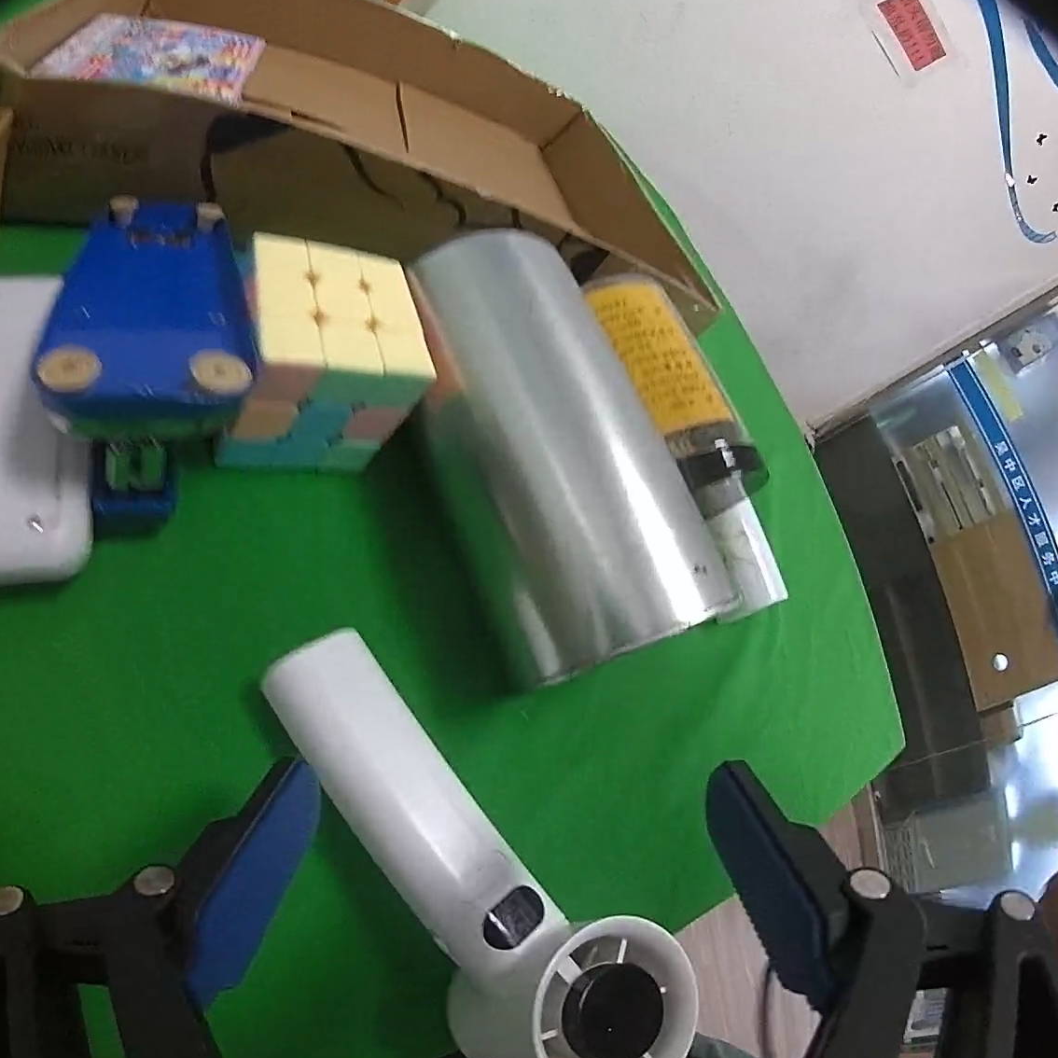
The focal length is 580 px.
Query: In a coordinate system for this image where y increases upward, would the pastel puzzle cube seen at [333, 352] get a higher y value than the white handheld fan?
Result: Yes.
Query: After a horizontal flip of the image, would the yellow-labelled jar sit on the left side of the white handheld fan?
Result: Yes.
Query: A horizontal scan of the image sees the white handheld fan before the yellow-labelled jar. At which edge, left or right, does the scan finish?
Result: Right.
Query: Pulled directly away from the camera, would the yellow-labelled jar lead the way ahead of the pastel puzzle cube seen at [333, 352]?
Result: Yes.
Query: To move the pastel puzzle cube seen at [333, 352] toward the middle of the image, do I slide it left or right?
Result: Right.
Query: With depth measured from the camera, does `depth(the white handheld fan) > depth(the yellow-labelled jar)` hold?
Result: No.
